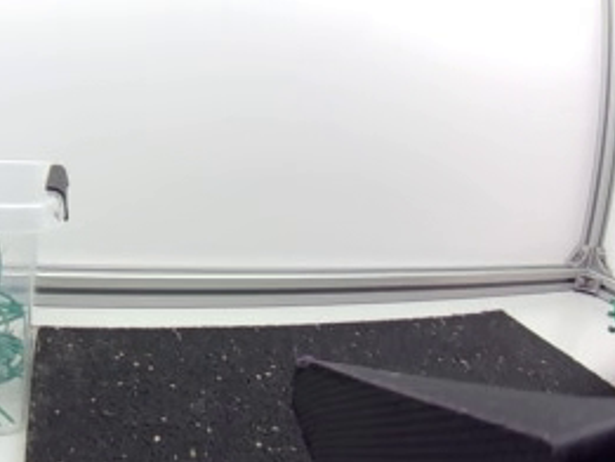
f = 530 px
Which is the more faraway one, the spot at pixel 227,116 or the spot at pixel 133,423? The spot at pixel 227,116
Distance of the spot at pixel 444,361 from the lens? No need to be exact. 548 mm
What's the depth of the spot at pixel 71,276 in this frame? No need to be exact. 551 mm
camera to the spot at pixel 100,383 distance pls
No need to be exact. 394 mm
Nearer to camera: the spot at pixel 217,453, or the spot at pixel 340,24? The spot at pixel 217,453
distance the spot at pixel 217,453 and the spot at pixel 227,116
No need to be exact. 404 mm
